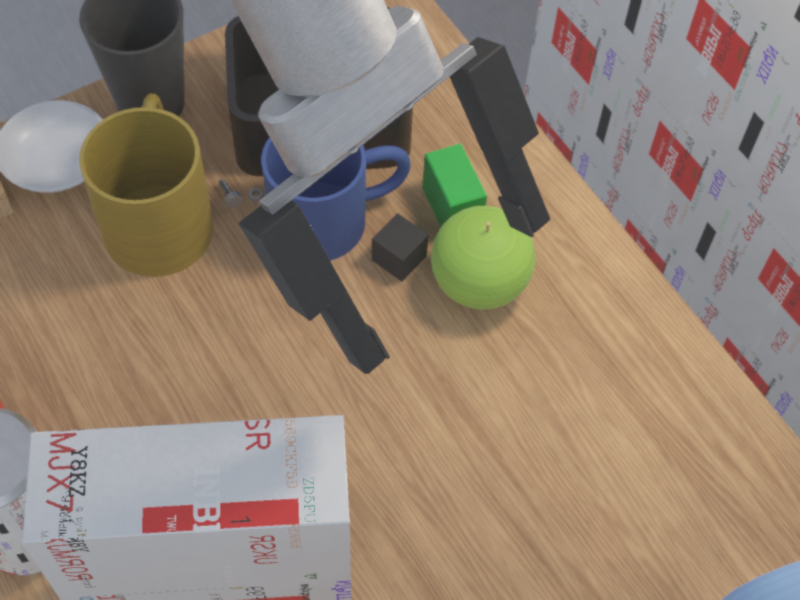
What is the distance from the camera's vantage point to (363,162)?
90.6 centimetres

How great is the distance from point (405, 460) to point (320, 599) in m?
0.15

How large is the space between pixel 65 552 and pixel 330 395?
0.28 metres

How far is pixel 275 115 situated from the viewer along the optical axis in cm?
56.2

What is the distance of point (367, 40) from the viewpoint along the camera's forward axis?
21.55 inches

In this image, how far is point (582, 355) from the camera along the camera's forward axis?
0.92 metres

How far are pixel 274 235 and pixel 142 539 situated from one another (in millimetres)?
182

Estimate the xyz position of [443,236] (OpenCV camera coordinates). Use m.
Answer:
(0.031, -0.045, 0.904)

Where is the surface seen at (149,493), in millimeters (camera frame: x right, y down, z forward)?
(-129, 99, 654)

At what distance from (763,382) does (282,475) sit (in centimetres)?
75.6

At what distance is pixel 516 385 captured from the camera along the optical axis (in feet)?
2.99

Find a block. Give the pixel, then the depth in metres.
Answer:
(451, 182), 0.940 metres

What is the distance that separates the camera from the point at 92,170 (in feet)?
2.99

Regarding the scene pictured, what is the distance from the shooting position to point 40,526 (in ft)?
2.11

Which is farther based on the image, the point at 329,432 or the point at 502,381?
the point at 502,381

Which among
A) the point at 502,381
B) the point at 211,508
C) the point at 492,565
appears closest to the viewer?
the point at 211,508

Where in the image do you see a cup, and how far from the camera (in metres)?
(136, 34), 0.999 metres

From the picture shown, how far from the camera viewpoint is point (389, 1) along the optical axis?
42.96 inches

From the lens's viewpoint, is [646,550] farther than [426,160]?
No
